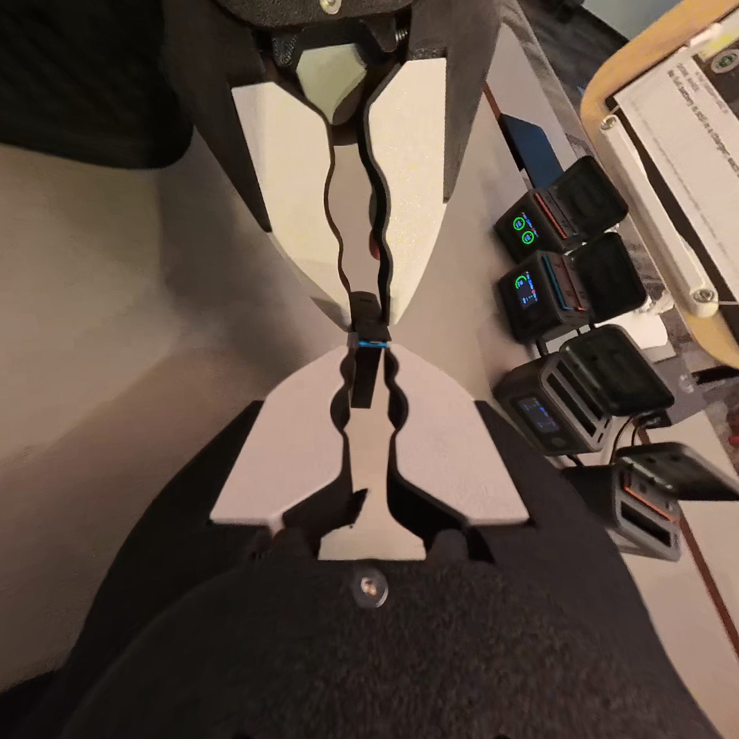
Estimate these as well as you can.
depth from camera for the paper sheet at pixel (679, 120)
About 282 millimetres.
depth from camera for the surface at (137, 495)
About 157 millimetres.
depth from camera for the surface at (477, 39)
About 94 millimetres.
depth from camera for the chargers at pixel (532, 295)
About 289 millimetres.
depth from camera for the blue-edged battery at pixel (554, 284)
About 280 millimetres.
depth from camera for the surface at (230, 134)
About 98 millimetres.
